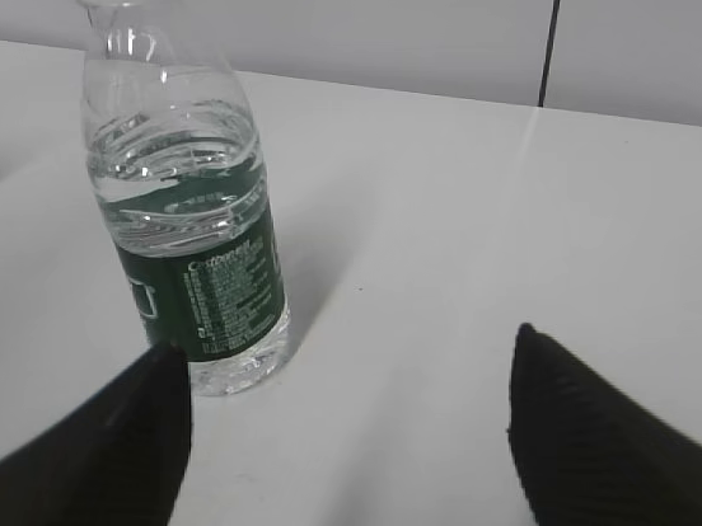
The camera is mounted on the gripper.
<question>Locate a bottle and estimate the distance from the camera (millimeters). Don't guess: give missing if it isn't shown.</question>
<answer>(188, 250), 208 mm</answer>
